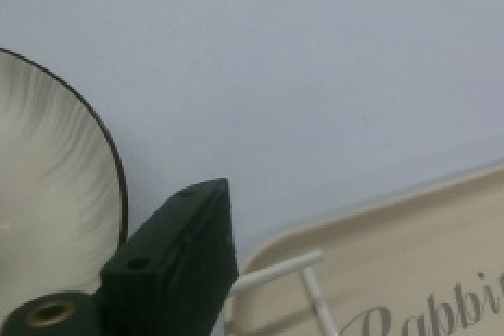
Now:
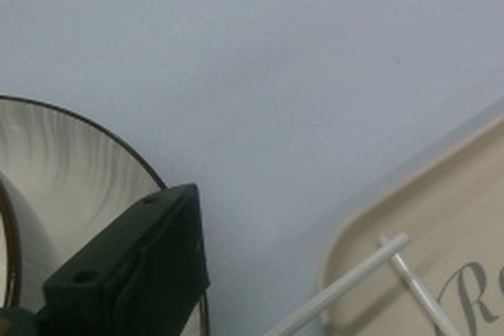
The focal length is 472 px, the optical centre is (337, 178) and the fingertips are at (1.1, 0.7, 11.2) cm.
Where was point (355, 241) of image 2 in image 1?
[278, 258]
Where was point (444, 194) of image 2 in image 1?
[372, 240]
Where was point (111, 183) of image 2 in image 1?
[73, 146]
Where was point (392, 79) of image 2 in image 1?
[356, 133]
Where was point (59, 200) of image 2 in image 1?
[22, 149]
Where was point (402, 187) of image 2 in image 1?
[334, 221]
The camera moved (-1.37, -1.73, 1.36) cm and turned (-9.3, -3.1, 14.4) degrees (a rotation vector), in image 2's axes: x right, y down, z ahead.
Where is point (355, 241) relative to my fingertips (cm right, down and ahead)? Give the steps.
Same point in image 1: (278, 258)
Lens distortion: small
Corrected for the turn = (278, 258) rotated by (9.3, 3.1, -14.4) degrees = (316, 190)
Disparity in y = 190 - 241 = -51 px
Pixels from centre = 190 - 178 = 12 px
Depth = (focal length × move down - pixels from centre × move ahead) / disparity = (472 × (-1.73) - 12 × 1.36) / (-51) = (-816.56 - 16.32) / (-51) = -832.88 / (-51) = 16.3 cm
Right of the camera = (x - centre x) × depth / focal length = (355 - 337) × 16.3 / 472 = 0.6 cm
Down from the camera = (y - centre y) × depth / focal length = (241 - 178) × 16.3 / 472 = 2.2 cm
Offset = (right, down, depth) - fingertips = (0.6, 2.2, 16.3) - (1.1, 0.7, 11.2) = (-0.5, 1.5, 5.1) cm
Between the fingers? no
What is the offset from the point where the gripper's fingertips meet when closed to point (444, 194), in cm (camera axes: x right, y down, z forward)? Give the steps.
Same point in image 1: (372, 240)
Lens distortion: small
Corrected for the turn = (372, 240) rotated by (9.3, 3.1, -14.4) degrees = (402, 150)
Disparity in y = 150 - 194 = -44 px
Pixels from centre = 150 - 178 = -28 px
Depth = (focal length × move down - pixels from centre × move ahead) / disparity = (472 × (-1.73) - (-28) × 1.36) / (-44) = (-816.56 - (-38.08)) / (-44) = -778.48 / (-44) = 17.7 cm
Right of the camera = (x - centre x) × depth / focal length = (444 - 337) × 17.7 / 472 = 4.0 cm
Down from the camera = (y - centre y) × depth / focal length = (194 - 178) × 17.7 / 472 = 0.6 cm
Offset = (right, down, depth) - fingertips = (4.0, 0.6, 17.7) - (1.1, 0.7, 11.2) = (2.9, -0.1, 6.5) cm
Between the fingers? no
